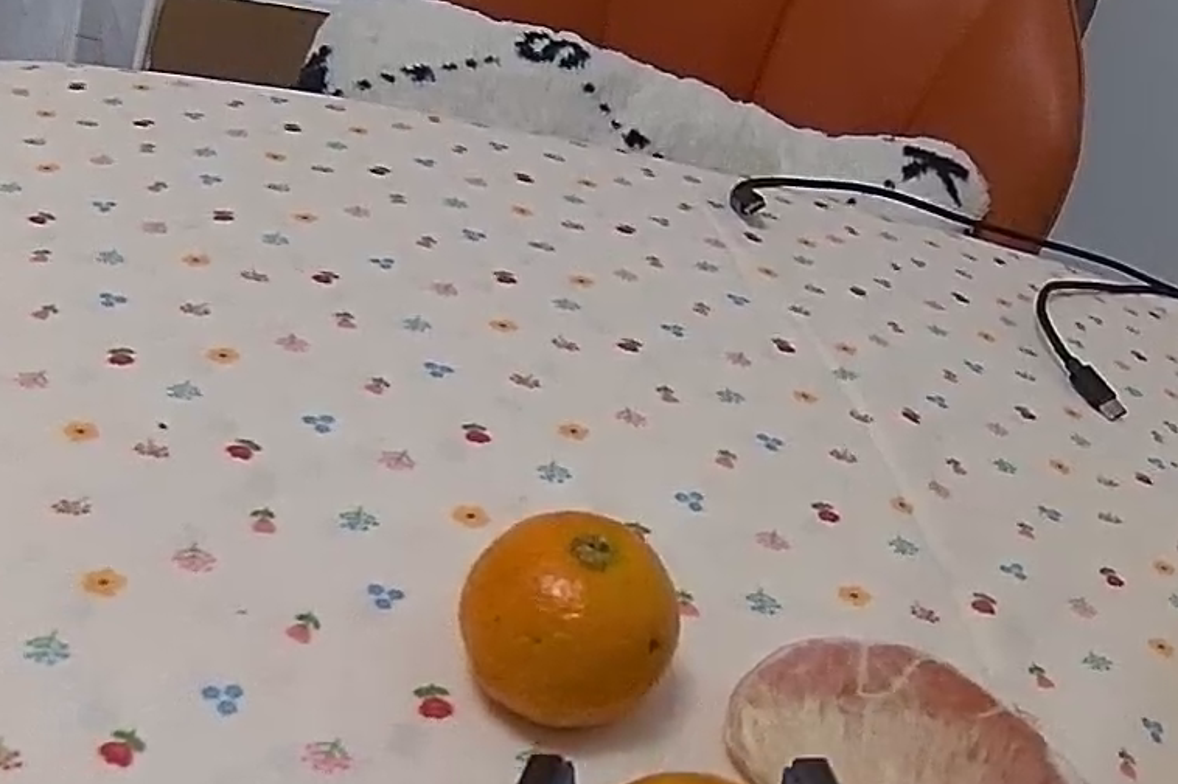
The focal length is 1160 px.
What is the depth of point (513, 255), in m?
0.36
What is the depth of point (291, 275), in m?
0.31
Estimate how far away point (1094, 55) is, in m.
1.65
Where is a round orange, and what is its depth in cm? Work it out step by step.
Pixel: (571, 606)
Edges: (459, 619), (678, 619)
Span in the image = 678 − 459 = 219 px
Actual span ≈ 3.7 cm
Distance = focal length × actual span ÷ span in the image = 1160 × 3.7 ÷ 219 = 19.6 cm
